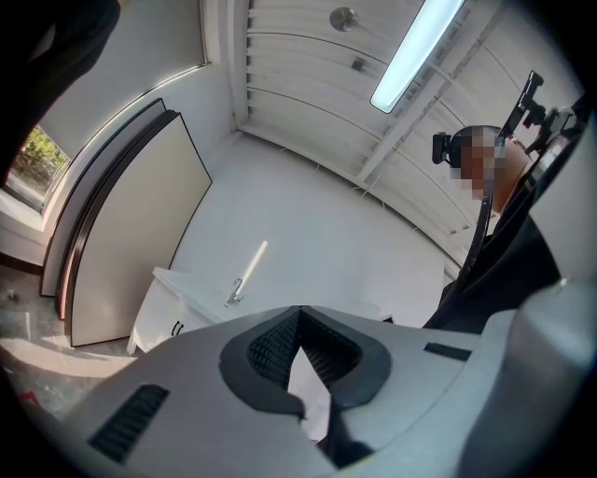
[request] Is the point at <309, 109> nearer the camera than the point at <430, 275>, or is it the reverse?
[reply] point at <309, 109>
[request] Quick one: depth of the point at <347, 293>, in cm? Just the number.
[reply] 147
[request] Distance of the point at <409, 257> from camera < 80 cm?
[reply] Nope
[request] i need the depth for the point at <238, 219>
Use cm. Just the number.
[reply] 149
[request] I'd like the distance from the camera to the point at <367, 125>. Use cm. Just the number.
[reply] 125
[request] The point at <347, 293> from the point at <309, 109>, distance, in cm? Just the number.
[reply] 223
